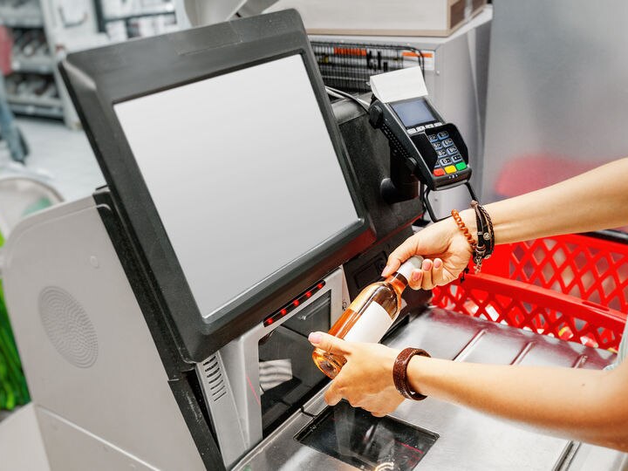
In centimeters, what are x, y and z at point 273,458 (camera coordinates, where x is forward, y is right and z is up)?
(105, -7, -39)

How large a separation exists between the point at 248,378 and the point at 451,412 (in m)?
0.41

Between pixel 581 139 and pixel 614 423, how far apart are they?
113 cm

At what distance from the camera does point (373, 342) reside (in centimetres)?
100

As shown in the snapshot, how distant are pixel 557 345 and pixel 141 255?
98 cm

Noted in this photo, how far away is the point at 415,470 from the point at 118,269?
0.59 meters

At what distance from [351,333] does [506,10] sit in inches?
42.5

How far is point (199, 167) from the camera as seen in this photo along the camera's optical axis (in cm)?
91

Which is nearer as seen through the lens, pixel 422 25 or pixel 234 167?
pixel 234 167

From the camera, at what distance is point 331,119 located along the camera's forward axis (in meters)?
1.15

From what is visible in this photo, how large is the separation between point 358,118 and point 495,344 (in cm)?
60

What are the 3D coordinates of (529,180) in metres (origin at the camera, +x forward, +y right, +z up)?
(1.74, 0.62, 0.16)

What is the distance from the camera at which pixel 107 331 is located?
3.24 ft

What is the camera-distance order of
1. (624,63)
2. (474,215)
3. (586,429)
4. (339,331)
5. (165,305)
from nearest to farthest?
1. (586,429)
2. (165,305)
3. (339,331)
4. (474,215)
5. (624,63)

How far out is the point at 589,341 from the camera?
1421 millimetres

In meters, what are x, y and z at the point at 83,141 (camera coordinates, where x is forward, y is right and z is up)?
(6.41, -2.44, 0.99)

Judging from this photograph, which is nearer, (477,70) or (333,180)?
(333,180)

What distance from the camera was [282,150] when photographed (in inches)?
41.1

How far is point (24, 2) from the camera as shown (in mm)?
6273

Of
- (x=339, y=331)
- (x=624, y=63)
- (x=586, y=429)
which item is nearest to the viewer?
(x=586, y=429)

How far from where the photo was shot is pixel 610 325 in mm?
1317

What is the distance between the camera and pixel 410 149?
1207 millimetres

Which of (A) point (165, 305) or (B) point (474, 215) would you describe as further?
(B) point (474, 215)
